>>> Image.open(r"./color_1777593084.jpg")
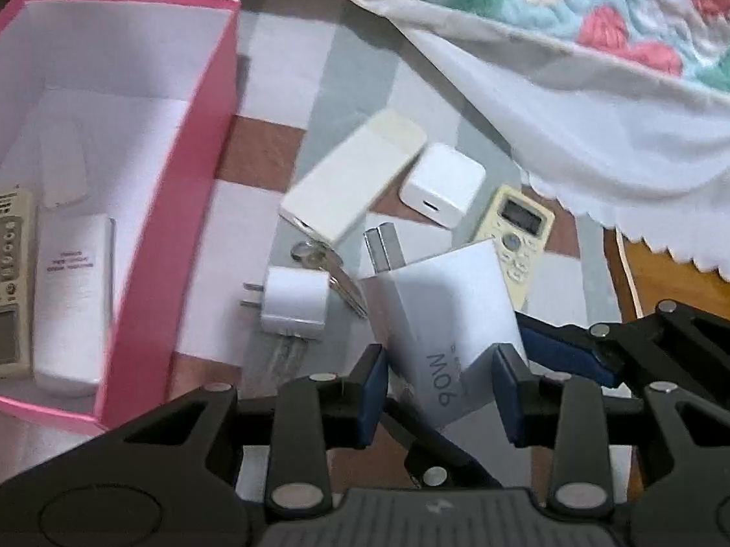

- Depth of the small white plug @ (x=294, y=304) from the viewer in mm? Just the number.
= 284
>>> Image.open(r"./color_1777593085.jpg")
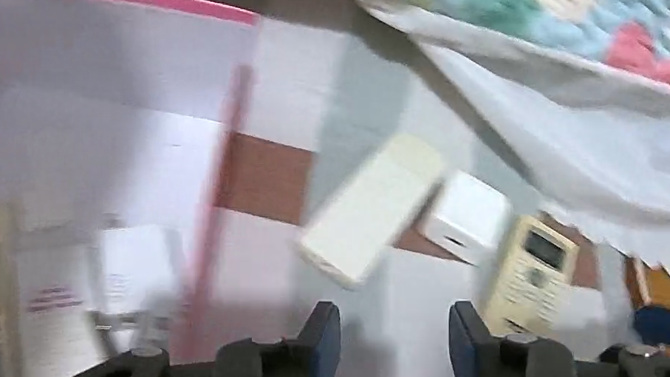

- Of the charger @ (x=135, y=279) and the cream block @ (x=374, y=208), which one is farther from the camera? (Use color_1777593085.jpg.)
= cream block
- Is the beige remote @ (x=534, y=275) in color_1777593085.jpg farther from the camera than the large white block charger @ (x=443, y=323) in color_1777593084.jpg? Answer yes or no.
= Yes.
